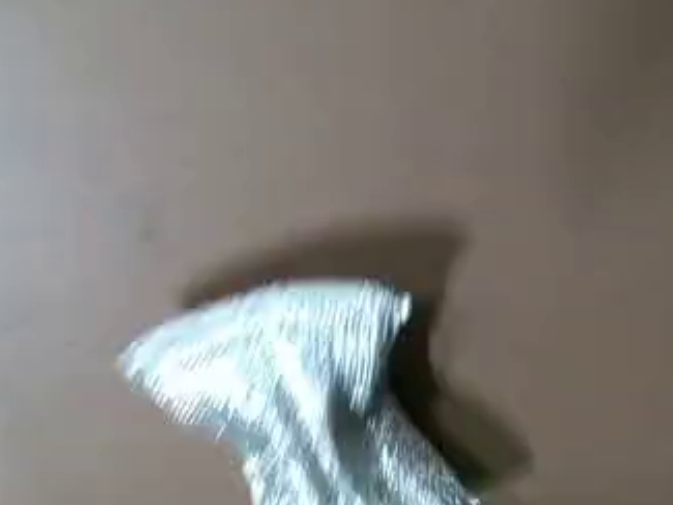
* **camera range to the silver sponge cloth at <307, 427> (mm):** 262
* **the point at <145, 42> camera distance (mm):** 232
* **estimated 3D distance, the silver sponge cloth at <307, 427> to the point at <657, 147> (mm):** 136
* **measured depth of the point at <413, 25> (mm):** 225
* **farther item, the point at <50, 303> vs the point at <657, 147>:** point at <50, 303>
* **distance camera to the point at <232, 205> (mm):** 254
